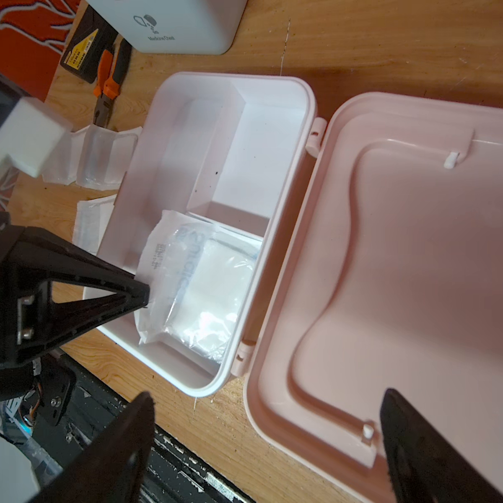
Distance, please: fingertips to the gauze packet near [211, 278]. (Unit: cm)
The gap from the gripper tips to the gauze packet near [211, 278] is around 14.3 cm.
Still short of the laid-back peach lid near [442, 261] after the jaws advance 4 cm straight ahead?
Yep.
How much should the hand move up or down, in its own frame, to line up with the laid-back peach lid near [442, 261] (cm)?
Aligning the fingers with the laid-back peach lid near [442, 261], as seen in the wrist camera, takes a vertical move of 0.2 cm up.
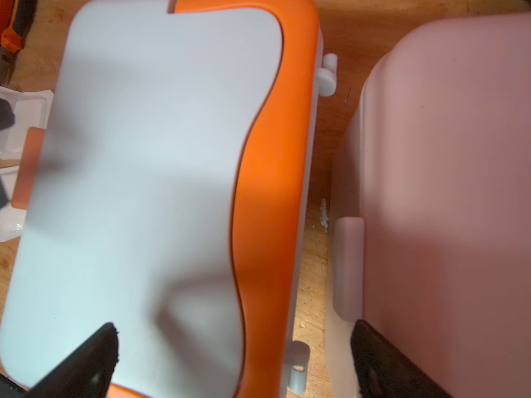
Distance, please: fingertips to the pale pink kit near [458, 174]. (Unit: cm)
The gap from the gripper tips to the pale pink kit near [458, 174] is around 10.4 cm.
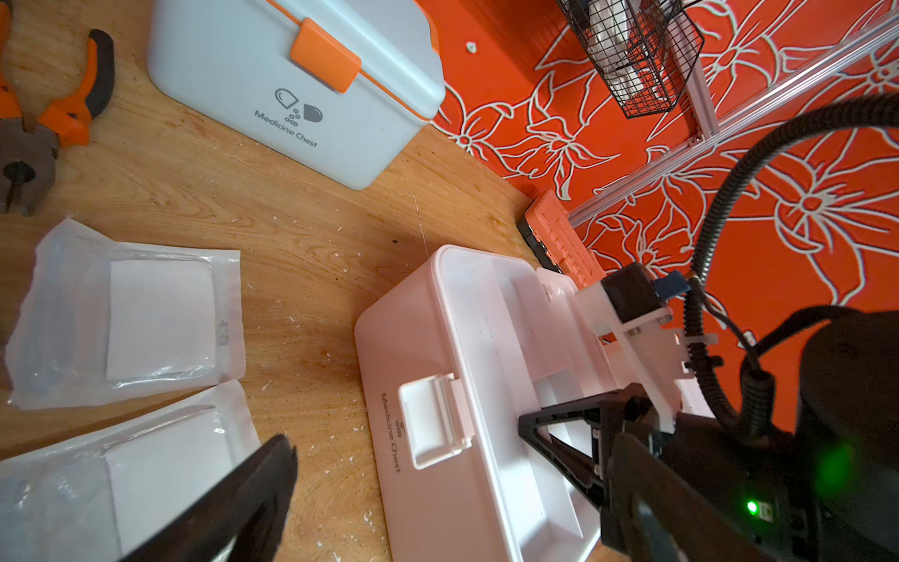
Distance, please: fingertips to the pale pink kit near [423, 511]. (Unit: cm)
The gap from the gripper tips to the pale pink kit near [423, 511] is around 17.0 cm.
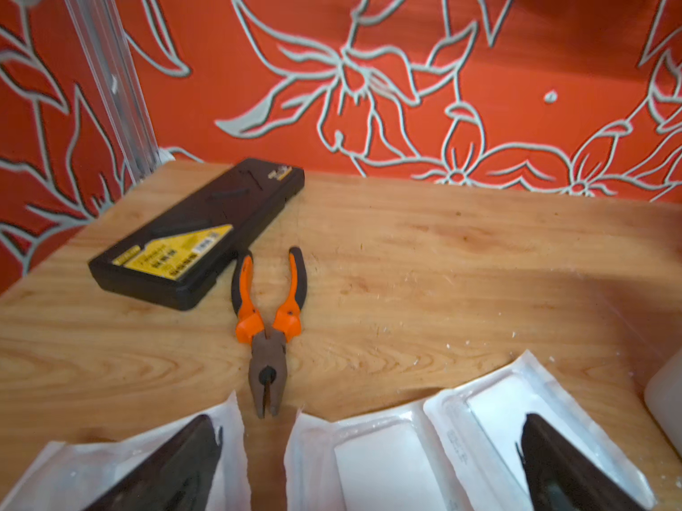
Distance, please: fingertips to the yellow label near [175, 252]. (Unit: cm)
The gap from the gripper tips to the yellow label near [175, 252] is around 24.4 cm.
